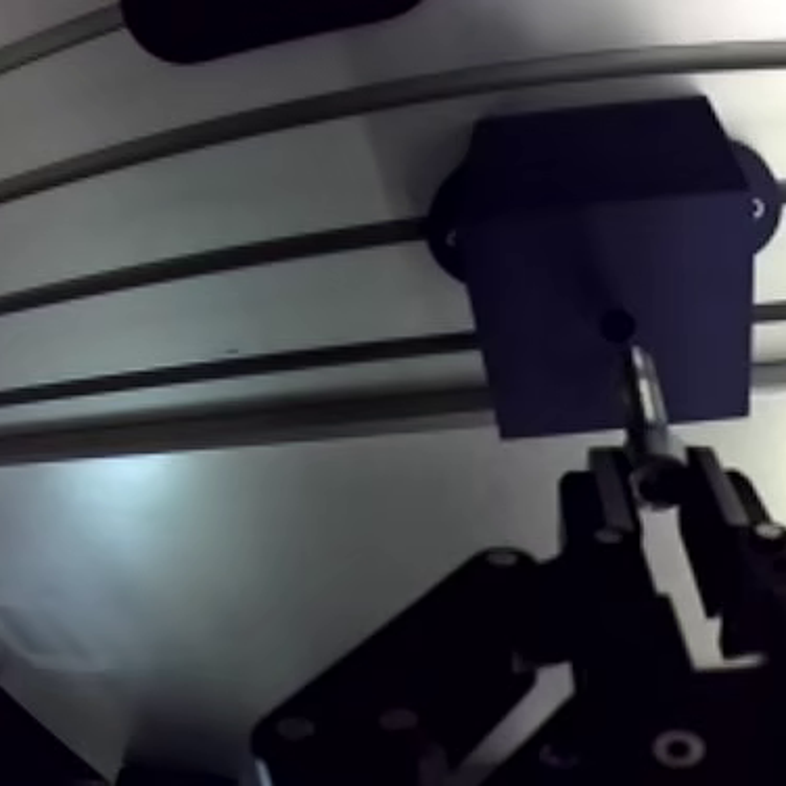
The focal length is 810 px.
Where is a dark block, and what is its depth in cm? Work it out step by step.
Location: (569, 207)
Endpoints: (461, 281), (757, 252)
Apparent span = sqrt((757 - 461)**2 + (281 - 252)**2) = 297 px
True span ~ 7.6 cm
Depth = focal length * true span / apparent span = 810 * 7.6 / 297 = 20.7 cm
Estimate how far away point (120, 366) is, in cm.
31.8
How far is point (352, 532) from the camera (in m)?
0.37
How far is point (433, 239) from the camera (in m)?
0.27
